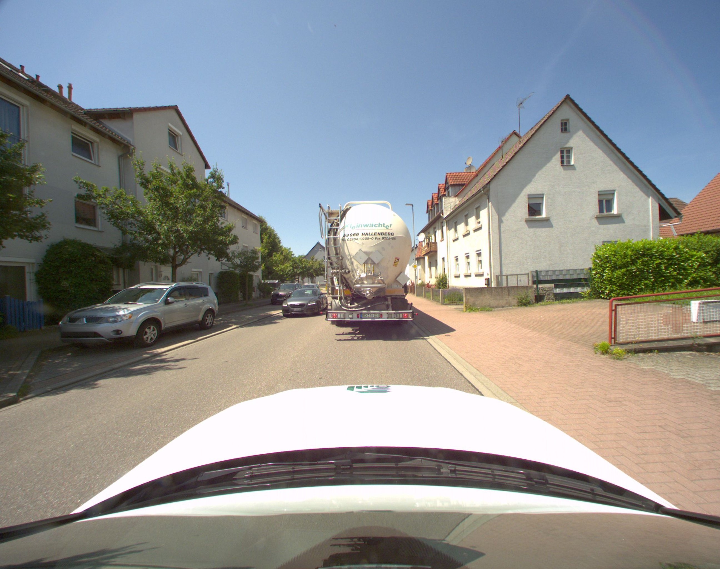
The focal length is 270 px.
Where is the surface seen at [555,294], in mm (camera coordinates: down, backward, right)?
(490, -11982, 8462)

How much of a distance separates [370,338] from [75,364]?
6362mm

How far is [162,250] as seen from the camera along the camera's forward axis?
9886 millimetres

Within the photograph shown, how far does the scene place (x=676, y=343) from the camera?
4670 millimetres

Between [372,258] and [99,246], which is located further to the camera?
[99,246]

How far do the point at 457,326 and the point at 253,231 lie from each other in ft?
82.4

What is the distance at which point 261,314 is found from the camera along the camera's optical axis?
566 inches

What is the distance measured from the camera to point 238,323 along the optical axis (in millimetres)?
11137

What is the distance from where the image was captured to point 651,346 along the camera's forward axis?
4.72 m

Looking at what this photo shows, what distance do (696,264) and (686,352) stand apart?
356 inches

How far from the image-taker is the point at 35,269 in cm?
960

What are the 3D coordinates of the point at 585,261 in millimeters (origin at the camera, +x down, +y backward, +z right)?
(-1170, -15239, 12478)

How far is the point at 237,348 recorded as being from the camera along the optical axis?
261 inches

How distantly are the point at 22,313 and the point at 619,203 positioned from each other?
26.2m

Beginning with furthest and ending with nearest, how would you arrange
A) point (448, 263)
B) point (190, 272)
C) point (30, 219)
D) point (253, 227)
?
point (253, 227) → point (448, 263) → point (190, 272) → point (30, 219)

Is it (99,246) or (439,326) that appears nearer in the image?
(439,326)

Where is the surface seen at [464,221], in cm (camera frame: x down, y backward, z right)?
(-451, -2002, 740)

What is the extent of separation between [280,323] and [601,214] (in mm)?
18030

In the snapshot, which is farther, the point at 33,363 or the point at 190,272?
the point at 190,272

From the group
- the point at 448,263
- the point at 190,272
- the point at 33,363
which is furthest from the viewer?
the point at 448,263

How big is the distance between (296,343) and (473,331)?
4848 millimetres

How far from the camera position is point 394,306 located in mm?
7418

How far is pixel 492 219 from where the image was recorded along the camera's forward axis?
15.5 m
